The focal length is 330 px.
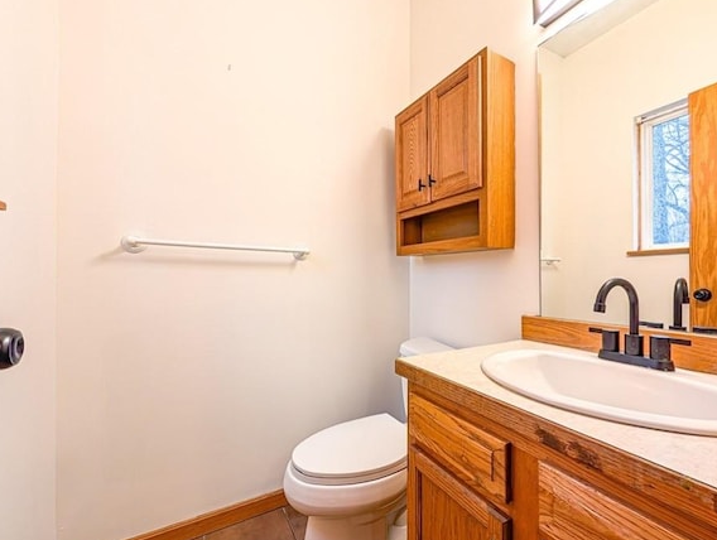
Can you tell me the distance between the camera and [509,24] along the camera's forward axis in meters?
1.23

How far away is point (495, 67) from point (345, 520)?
1622mm

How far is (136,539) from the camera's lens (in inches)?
45.6

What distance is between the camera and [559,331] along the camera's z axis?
3.33 ft

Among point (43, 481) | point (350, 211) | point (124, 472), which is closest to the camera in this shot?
point (43, 481)

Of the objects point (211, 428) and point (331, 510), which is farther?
point (211, 428)

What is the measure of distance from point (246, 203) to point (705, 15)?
4.74 ft

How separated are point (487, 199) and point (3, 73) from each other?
1.36 meters

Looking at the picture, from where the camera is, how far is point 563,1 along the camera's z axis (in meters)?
1.04

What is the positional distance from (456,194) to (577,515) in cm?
101

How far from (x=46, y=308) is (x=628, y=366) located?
5.26 ft

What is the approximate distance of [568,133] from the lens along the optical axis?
1.06 metres

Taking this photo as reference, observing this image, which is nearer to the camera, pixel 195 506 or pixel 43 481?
pixel 43 481

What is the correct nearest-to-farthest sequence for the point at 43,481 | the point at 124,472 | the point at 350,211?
the point at 43,481 → the point at 124,472 → the point at 350,211

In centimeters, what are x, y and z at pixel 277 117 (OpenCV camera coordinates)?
(-36, -66, 145)

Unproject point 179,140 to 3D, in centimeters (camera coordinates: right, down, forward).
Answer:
(-68, -49, 126)

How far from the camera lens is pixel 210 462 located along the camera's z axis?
1.29 meters

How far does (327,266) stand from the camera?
61.2 inches

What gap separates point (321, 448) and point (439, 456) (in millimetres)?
569

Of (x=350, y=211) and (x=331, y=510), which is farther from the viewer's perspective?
(x=350, y=211)

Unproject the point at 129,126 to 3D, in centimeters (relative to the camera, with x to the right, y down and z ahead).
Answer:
(-82, -51, 118)

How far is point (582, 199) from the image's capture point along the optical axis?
103cm

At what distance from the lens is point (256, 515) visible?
4.47 feet
